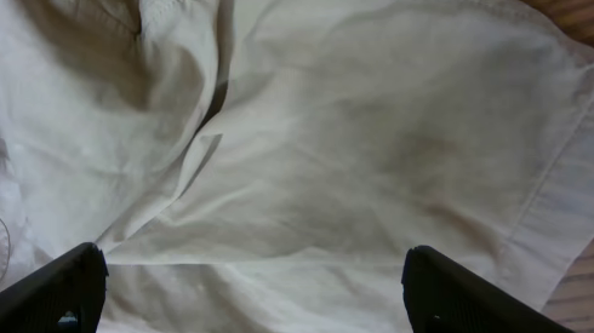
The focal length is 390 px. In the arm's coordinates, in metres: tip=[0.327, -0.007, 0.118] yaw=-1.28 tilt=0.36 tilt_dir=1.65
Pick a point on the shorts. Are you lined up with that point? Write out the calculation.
Shorts: at (355, 148)
Going straight down, the gripper lands at: (324, 134)
Gap right in the image ≈ 0.014 m
Gap up in the image ≈ -0.005 m
Image right, in the arm's axes = (cos(yaw), sin(yaw)) = (cos(-1.28), sin(-1.28)) = (0.287, -0.958)
Image up, in the arm's axes = (-sin(yaw), cos(yaw)) = (0.958, 0.287)
Move = gap right × image right + gap up × image up = 0.014 × (0.287, -0.958) + (-0.005) × (0.958, 0.287) = (-0.001, -0.015) m
Goal = tip + move = (0.327, -0.007) + (-0.001, -0.015) = (0.326, -0.022) m
Length of the move = √((-0.001)² + (-0.015)²) = 0.015 m
Lined up (within 0.02 m)? 0.015 < 0.02, so yes
